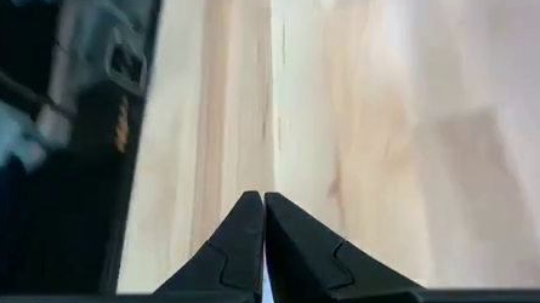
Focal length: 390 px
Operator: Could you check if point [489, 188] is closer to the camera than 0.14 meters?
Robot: no
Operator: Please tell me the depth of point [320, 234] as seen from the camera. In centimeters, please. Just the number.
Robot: 8.0
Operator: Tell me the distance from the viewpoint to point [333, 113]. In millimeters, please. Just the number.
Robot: 280
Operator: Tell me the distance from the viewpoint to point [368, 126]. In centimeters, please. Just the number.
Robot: 26.2
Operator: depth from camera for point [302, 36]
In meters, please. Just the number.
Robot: 0.323
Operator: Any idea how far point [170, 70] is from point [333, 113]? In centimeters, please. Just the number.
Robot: 19.4
